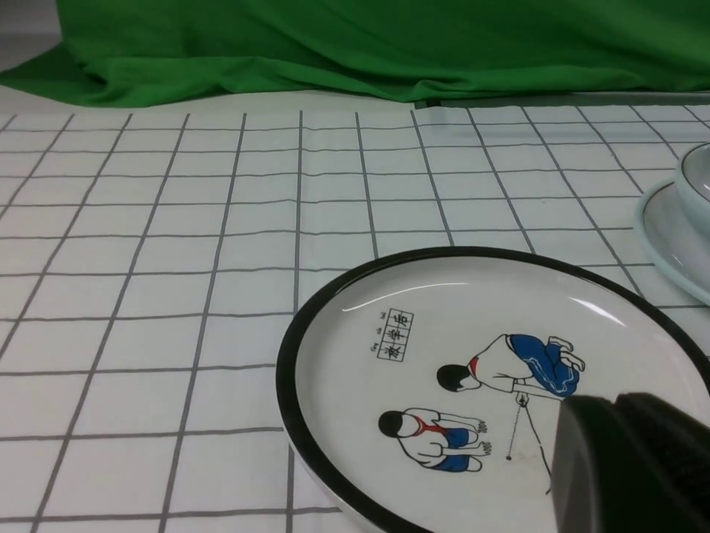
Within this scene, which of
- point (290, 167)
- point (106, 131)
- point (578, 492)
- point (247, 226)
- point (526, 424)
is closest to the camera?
point (578, 492)

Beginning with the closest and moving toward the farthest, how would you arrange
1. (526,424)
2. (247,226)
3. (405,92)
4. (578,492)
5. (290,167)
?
(578,492)
(526,424)
(247,226)
(290,167)
(405,92)

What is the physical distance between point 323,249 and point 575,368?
162 mm

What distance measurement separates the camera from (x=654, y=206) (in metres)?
0.416

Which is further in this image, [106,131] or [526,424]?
[106,131]

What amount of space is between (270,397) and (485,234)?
185mm

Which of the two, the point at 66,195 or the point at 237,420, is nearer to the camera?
the point at 237,420

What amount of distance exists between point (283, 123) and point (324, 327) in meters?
0.278

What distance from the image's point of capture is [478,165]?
1.632ft

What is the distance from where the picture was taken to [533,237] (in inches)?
16.42

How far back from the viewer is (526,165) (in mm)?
498

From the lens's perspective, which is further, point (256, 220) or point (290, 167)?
point (290, 167)

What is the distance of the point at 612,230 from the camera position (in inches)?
16.71

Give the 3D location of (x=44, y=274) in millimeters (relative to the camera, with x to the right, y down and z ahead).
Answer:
(-176, 4, 380)

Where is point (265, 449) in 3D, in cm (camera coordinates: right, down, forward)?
(-3.8, 7.7, 27.9)

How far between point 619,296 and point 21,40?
67.7 centimetres

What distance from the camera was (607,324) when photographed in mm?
330

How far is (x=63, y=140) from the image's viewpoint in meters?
0.522

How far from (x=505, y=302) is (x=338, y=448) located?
0.421 feet

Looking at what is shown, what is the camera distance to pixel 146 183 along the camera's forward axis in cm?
46.8

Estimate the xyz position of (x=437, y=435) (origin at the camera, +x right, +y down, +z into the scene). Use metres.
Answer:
(0.034, 0.071, 0.279)

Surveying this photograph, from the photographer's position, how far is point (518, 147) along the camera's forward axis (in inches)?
20.47

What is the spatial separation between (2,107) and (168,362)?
374 mm
